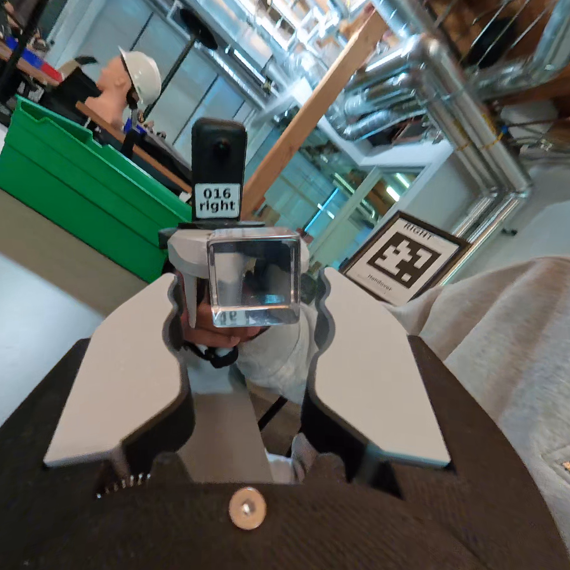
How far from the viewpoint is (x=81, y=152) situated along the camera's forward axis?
0.339 meters

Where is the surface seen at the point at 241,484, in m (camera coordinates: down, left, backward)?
(0.034, 0.008, -0.052)

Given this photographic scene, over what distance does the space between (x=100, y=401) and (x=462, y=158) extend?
3487 mm

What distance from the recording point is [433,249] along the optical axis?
99.1 centimetres

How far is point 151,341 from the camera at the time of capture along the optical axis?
0.277ft

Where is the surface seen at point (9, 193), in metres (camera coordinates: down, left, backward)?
(-0.108, 0.329, -0.343)

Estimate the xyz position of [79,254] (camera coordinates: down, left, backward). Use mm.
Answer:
(-35, 242, -342)

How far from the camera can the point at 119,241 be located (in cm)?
38.2

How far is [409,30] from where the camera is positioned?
249.4cm

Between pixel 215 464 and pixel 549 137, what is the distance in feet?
12.268

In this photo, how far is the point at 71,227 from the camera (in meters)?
0.367

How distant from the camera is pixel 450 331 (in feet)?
1.232

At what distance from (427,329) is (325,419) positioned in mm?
357

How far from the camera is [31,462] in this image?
54 millimetres

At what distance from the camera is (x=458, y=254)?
96.6 cm
